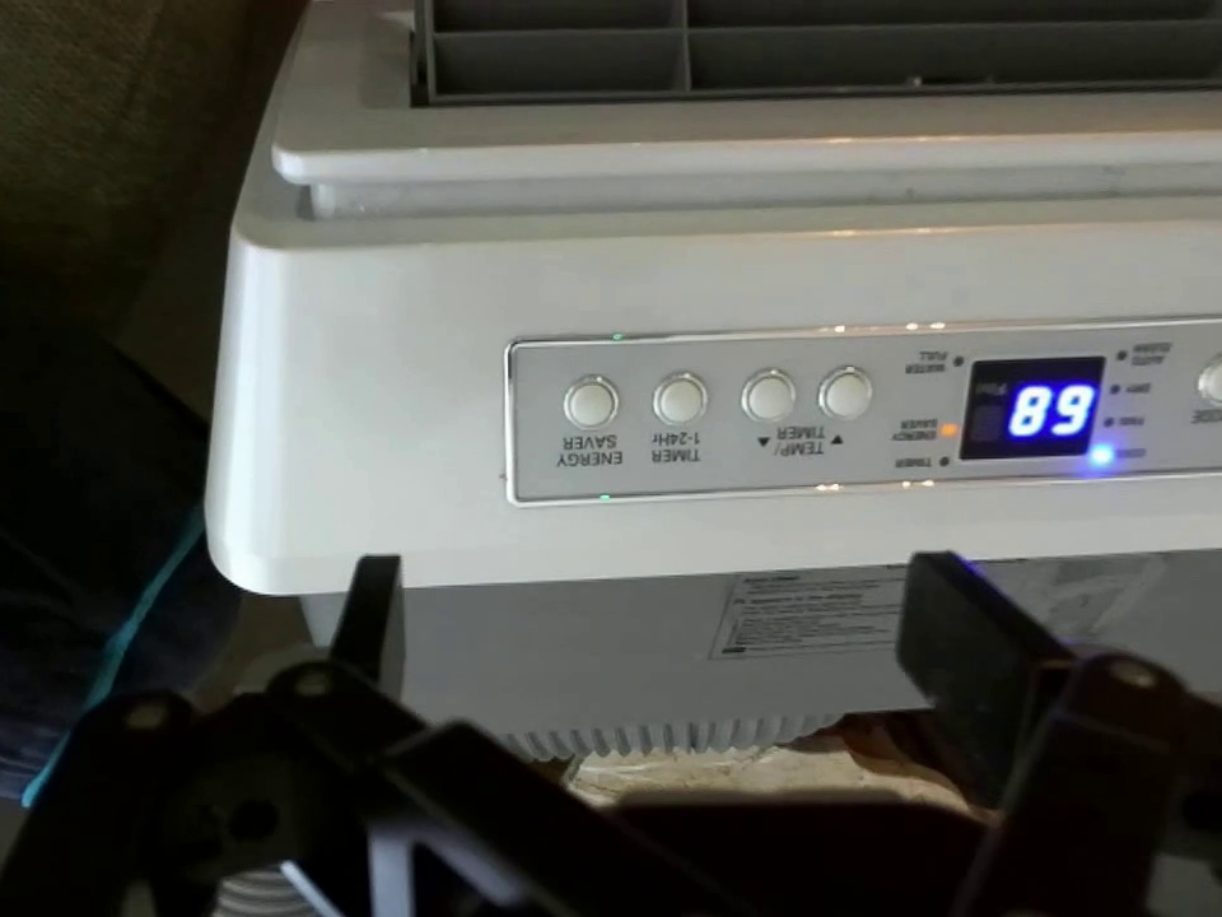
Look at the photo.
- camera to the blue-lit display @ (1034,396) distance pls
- I'd say 0.275 meters.
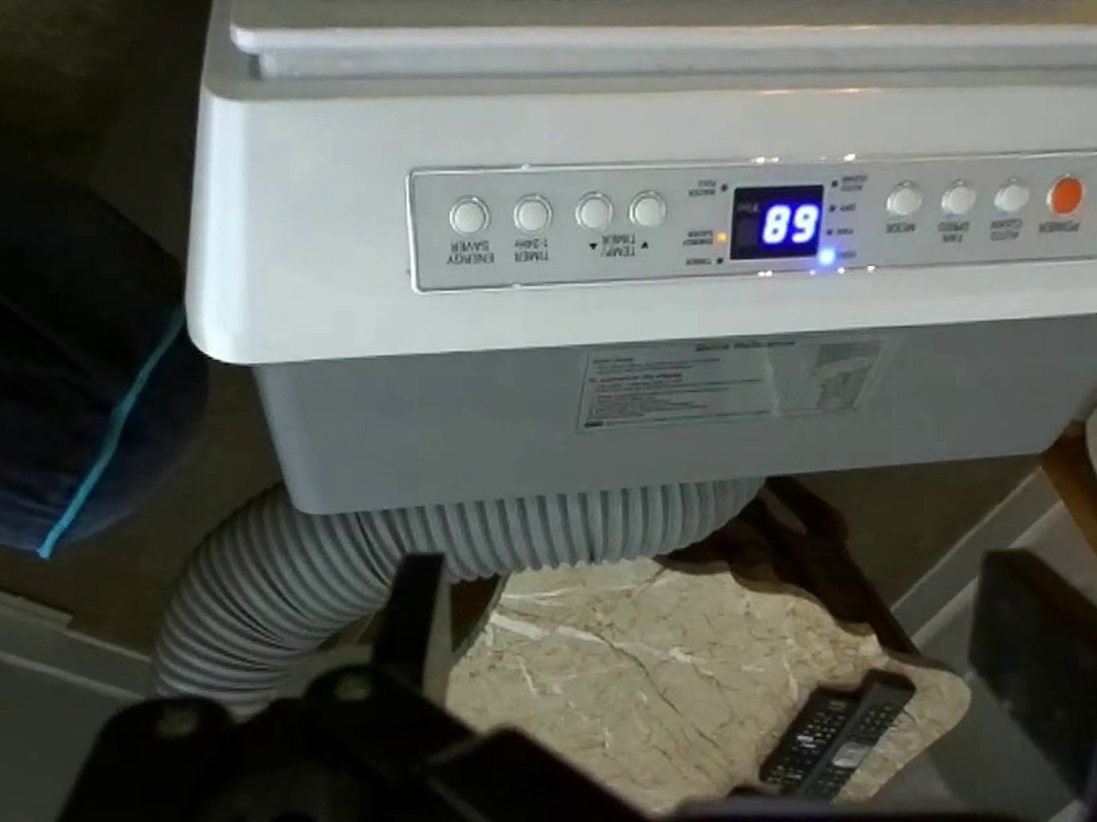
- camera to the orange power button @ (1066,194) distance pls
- I'd say 0.439 meters.
